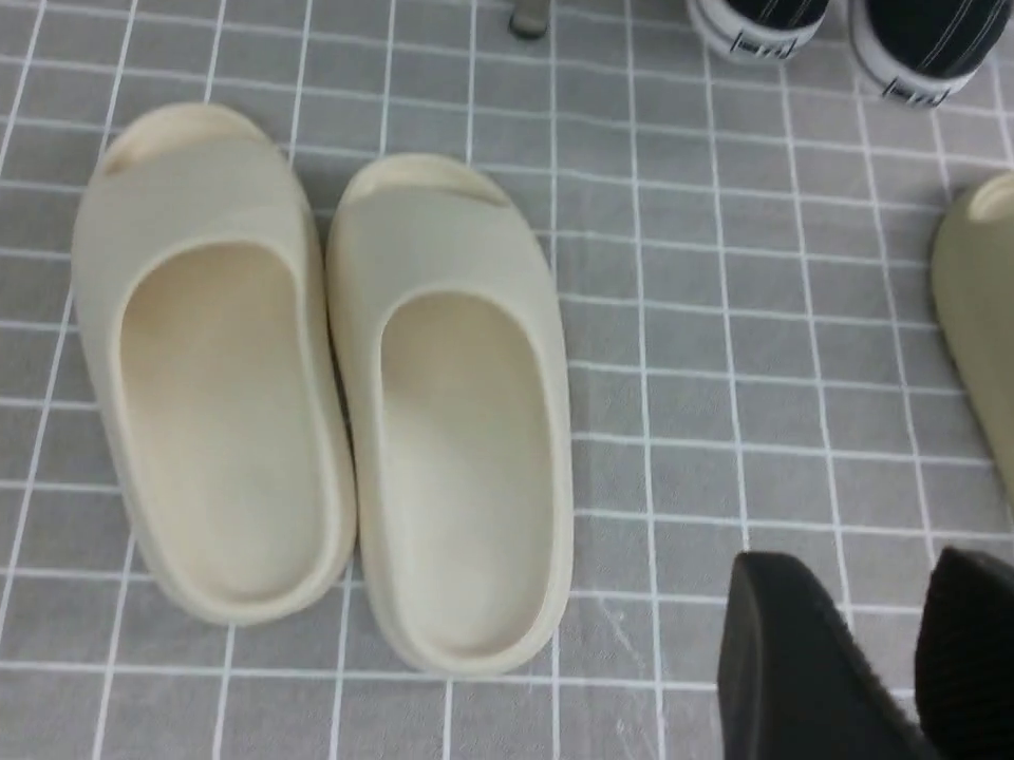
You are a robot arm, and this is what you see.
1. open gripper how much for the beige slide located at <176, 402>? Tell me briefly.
The width of the beige slide located at <176, 402> is 4.1 in.
